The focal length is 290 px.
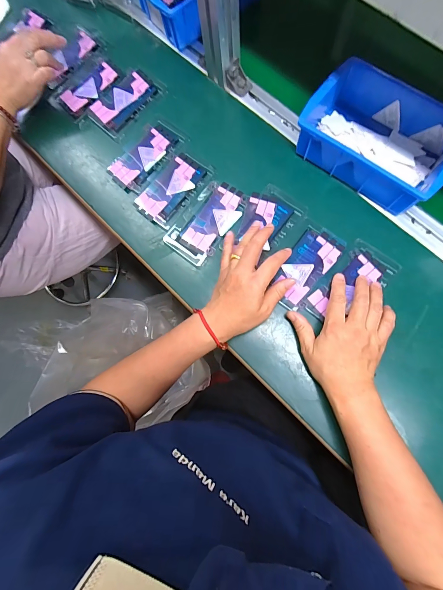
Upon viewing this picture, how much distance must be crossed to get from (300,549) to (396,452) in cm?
17.4

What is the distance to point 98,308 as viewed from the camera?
0.70 m

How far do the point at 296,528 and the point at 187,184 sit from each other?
1.423 feet

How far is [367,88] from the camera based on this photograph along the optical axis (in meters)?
0.42

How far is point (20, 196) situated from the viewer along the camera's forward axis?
0.59 m

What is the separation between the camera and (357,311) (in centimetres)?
35.6

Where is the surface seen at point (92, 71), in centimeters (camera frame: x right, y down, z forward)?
(-22.4, -38.8, 49.4)

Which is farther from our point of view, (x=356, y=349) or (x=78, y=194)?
(x=78, y=194)

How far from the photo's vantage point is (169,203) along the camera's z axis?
0.44 metres

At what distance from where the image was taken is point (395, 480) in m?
0.30

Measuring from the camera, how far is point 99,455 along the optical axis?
0.20 m

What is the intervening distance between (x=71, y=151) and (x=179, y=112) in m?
0.19

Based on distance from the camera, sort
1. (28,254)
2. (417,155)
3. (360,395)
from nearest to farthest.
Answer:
(360,395) → (417,155) → (28,254)

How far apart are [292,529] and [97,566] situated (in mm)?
150

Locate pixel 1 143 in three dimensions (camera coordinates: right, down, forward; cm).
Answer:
(-35.7, -24.5, 46.3)

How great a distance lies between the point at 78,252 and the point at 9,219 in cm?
14.3

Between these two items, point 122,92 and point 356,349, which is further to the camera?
point 122,92

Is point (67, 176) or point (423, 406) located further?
point (67, 176)

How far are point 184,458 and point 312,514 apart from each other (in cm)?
12.3

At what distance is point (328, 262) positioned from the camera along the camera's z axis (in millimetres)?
404

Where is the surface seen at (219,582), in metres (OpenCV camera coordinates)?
(-0.001, 0.143, 0.142)

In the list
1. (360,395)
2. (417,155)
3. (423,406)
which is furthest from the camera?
(417,155)

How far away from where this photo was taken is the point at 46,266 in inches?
25.44
